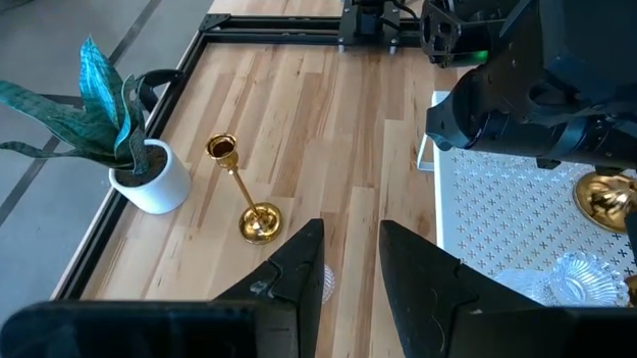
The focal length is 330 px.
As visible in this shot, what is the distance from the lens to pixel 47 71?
2264 mm

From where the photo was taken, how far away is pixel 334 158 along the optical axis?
566 millimetres

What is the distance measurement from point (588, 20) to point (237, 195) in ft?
1.59

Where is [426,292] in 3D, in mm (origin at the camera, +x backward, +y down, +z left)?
(-68, 24, -23)

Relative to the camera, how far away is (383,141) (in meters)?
0.58

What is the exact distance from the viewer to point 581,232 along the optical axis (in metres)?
0.30

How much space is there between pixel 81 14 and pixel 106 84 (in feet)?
9.79

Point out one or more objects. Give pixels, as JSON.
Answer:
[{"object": "clear glass holder", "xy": [575, 277]}]

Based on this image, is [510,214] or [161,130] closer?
[510,214]

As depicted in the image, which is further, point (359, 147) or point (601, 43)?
point (359, 147)

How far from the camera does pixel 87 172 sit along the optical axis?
176.6 centimetres

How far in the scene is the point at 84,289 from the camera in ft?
1.55

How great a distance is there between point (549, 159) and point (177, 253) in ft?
1.55

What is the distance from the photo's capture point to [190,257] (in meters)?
0.49

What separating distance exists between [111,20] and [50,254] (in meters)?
1.90

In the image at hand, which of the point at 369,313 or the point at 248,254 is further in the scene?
the point at 248,254

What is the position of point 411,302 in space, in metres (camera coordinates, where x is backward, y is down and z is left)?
(-0.077, 0.029, -0.022)

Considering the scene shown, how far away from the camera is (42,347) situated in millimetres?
36
